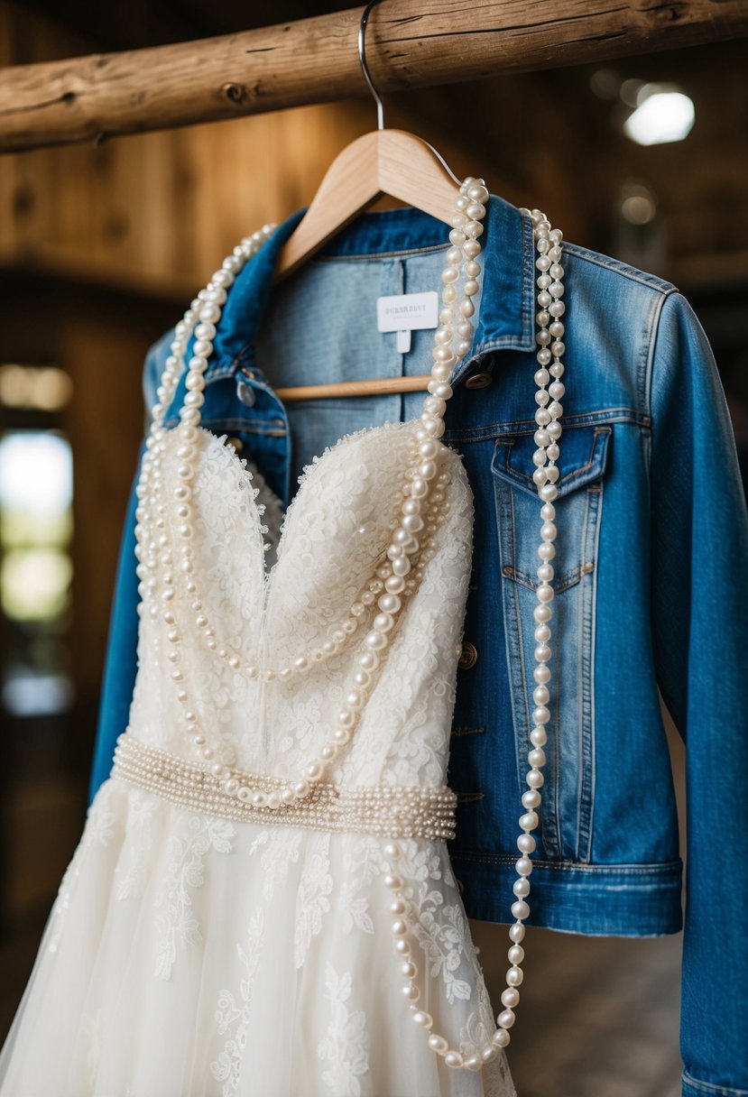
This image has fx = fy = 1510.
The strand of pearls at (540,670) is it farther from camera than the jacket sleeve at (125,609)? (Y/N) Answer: N
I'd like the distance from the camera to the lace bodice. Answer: It's 40.2 in away.
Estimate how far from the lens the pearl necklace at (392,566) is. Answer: I'd say 39.9 in.
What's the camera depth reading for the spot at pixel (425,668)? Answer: About 38.9 in from the camera.
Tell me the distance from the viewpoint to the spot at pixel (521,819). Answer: 39.3 in from the camera.
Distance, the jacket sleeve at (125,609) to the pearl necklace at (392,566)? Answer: About 11.0 in apart.
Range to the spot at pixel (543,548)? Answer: Roughly 39.5 in from the viewpoint.
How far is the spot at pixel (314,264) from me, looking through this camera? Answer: Roughly 46.2 in from the viewpoint.
